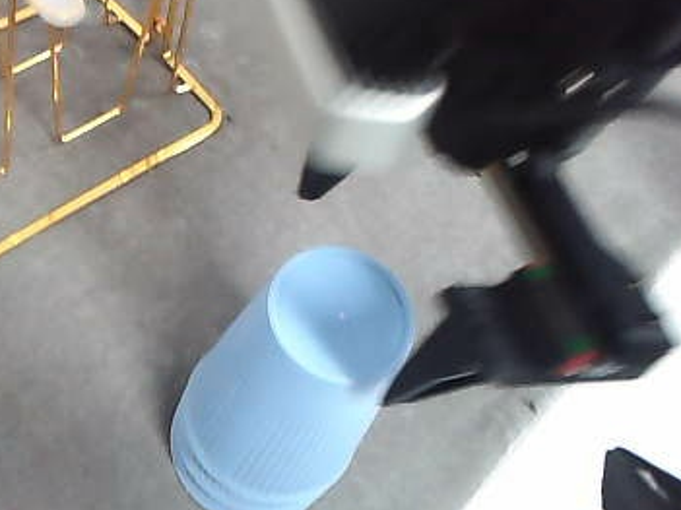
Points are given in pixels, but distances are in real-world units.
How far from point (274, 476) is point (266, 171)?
221 millimetres

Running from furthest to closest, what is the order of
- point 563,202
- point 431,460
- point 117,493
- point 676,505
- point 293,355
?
point 431,460 > point 117,493 > point 293,355 > point 563,202 > point 676,505

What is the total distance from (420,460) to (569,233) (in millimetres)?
230

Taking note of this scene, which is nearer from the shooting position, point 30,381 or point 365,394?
point 365,394

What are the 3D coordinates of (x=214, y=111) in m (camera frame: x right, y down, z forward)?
(-0.078, -0.089, 0.541)

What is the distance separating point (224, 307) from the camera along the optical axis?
476mm

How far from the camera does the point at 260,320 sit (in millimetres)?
323

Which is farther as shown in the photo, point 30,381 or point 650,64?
point 30,381

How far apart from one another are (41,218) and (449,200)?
9.86 inches

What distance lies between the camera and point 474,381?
0.300m

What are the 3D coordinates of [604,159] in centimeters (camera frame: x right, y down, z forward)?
(18.2, -6.6, 62.7)

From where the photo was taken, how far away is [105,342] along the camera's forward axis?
0.445 meters

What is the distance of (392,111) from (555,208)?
3.77 inches

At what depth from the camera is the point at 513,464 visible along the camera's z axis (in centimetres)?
48.3

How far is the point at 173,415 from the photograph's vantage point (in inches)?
17.16

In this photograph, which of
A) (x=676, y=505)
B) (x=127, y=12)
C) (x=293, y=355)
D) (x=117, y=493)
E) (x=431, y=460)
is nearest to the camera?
(x=676, y=505)

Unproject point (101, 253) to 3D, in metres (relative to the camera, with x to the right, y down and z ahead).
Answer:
(-0.129, -0.001, 0.469)

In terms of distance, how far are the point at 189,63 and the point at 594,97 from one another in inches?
14.39

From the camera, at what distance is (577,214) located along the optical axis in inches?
10.79

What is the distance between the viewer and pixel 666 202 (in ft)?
2.047

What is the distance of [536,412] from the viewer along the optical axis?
0.504 meters

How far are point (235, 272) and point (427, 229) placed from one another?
0.423 feet

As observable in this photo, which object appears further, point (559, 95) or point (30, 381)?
point (30, 381)
